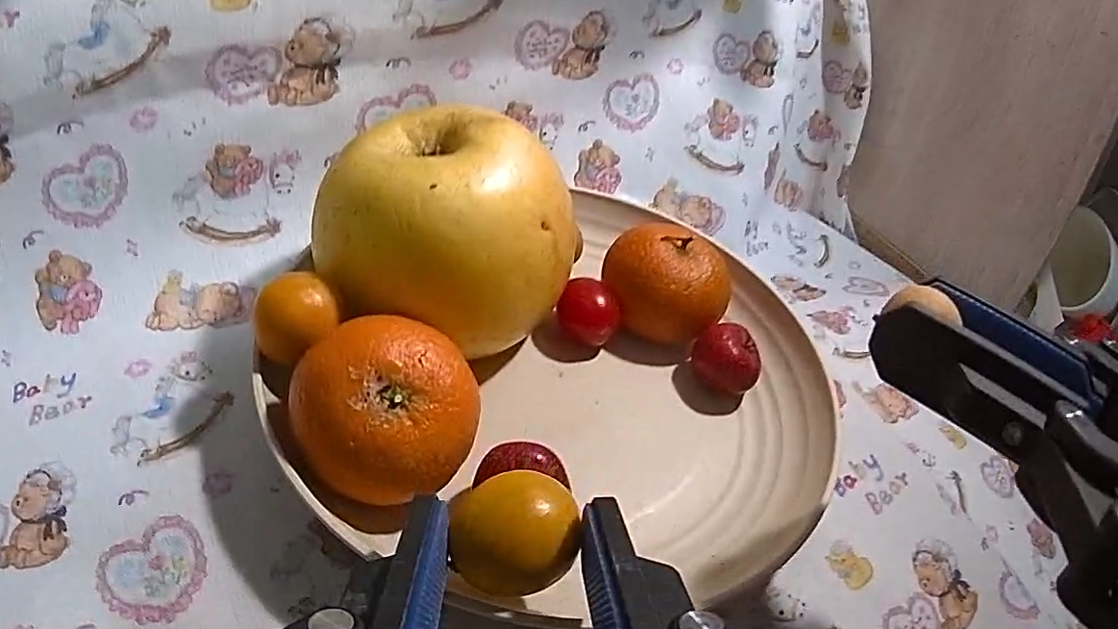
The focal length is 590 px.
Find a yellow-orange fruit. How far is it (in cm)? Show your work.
Location: (516, 532)
Edge pixels: (495, 476), (534, 592)
Apparent size = √((534 - 495)² + (592 - 476)²) = 122 px
True size ≈ 2.6 cm
Depth = focal length × true size / apparent size = 590 × 2.6 / 122 = 12.6 cm
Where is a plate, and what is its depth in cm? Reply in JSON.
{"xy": [790, 392], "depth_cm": 20.0}
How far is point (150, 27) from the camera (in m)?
0.149
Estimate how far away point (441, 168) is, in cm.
15.5
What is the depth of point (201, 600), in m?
0.136
